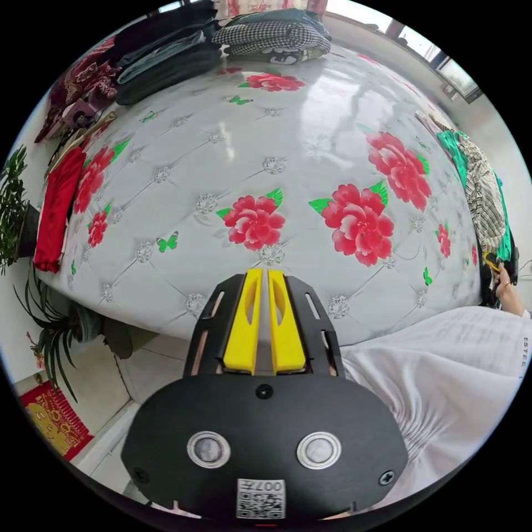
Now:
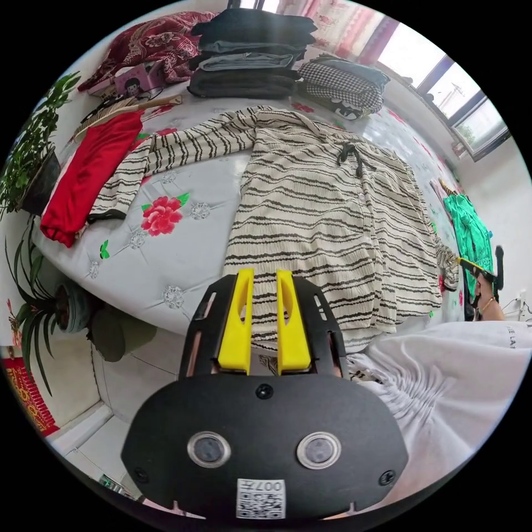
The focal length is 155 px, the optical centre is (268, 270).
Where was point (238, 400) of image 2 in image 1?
on the gripper
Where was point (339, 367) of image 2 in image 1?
on the gripper
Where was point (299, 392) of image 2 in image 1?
on the gripper
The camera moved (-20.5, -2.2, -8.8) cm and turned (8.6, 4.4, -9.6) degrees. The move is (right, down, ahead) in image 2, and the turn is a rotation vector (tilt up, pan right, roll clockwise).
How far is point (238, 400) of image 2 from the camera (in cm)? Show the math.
In image 1: it moves with the camera, so can't triangulate
Estimated depth ~ 4.3 cm
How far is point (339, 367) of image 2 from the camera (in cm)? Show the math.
In image 1: it moves with the camera, so can't triangulate
Estimated depth ~ 6.0 cm
